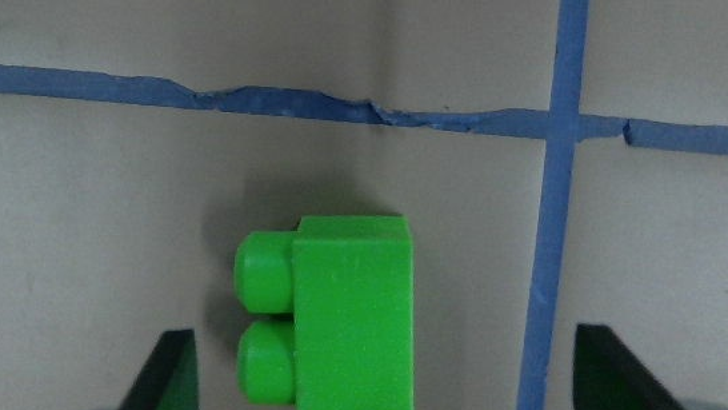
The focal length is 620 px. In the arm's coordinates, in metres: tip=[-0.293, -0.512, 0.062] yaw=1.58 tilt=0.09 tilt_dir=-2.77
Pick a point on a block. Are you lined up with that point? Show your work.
Block: at (338, 358)
Spot straight below the gripper: (377, 302)
Offset right in the image ≈ -0.013 m
Offset up in the image ≈ -0.018 m
Image right, in the arm's axes = (cos(yaw), sin(yaw)) = (cos(1.58), sin(1.58)) = (-0.009, 1.000)
Image up, in the arm's axes = (-sin(yaw), cos(yaw)) = (-1.000, -0.009)
Move = offset right * image right + offset up * image up = -0.013 * (-0.009, 1.000) + (-0.018) * (-1.000, -0.009) = (0.018, -0.013) m
Goal = tip + move = (-0.293, -0.512) + (0.018, -0.013) = (-0.275, -0.525) m
Length of the move = sqrt(0.018^2 + (-0.013)^2) = 0.022 m
Lined up (within 0.02 m)? 0.022 >= 0.02, so no
